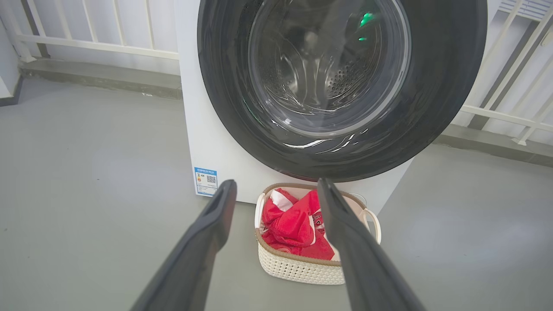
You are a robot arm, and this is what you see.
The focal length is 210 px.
Q1. In this photo, does the basket at [297, 269] lie less than 30 centimetres from the point the shot was taken from?
A1. No

Q2. whats closer to the camera point [470, 136] or point [283, 248]
A2. Point [283, 248]

Q3. What depth would a depth sensor at the camera report for point [252, 285]? Round it. Spell it out.
A3. Fifty centimetres

Q4. Which one's nearer, point [142, 111] or point [250, 208]?
A4. Point [250, 208]

